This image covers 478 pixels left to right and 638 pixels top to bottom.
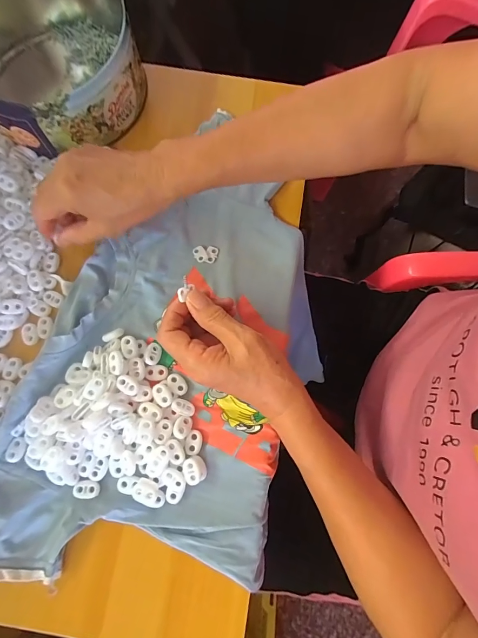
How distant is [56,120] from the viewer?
0.345m

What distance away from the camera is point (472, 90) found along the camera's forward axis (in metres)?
0.242

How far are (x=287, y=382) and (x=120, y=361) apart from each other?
15.5cm

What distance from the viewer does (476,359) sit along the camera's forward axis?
225 millimetres

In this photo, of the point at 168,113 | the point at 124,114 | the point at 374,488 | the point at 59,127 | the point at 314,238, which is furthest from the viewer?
the point at 314,238

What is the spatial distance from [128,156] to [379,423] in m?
0.357

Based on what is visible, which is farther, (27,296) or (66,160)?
(27,296)

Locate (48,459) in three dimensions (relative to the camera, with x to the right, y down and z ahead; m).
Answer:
(-0.165, 0.122, 0.284)

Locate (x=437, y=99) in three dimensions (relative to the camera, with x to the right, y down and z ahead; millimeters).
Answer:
(143, -157, 262)

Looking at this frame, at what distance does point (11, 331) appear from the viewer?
13.06 inches

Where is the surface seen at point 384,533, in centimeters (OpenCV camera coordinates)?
(11.3, 16.9, 26.3)

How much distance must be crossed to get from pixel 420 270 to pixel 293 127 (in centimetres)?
24.5

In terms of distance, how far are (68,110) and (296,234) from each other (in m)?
0.255

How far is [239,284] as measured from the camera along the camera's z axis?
1.191 feet

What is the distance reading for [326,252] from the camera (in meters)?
0.951

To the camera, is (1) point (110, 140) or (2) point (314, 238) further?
(2) point (314, 238)

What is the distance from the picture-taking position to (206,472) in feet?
1.001

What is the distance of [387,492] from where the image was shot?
0.289 metres

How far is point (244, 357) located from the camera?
0.270m

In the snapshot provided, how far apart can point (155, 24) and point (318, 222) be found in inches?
22.08

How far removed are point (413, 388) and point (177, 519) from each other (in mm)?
244

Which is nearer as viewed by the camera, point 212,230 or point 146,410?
point 146,410

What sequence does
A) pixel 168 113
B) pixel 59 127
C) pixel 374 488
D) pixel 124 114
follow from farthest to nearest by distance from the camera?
pixel 168 113
pixel 124 114
pixel 59 127
pixel 374 488
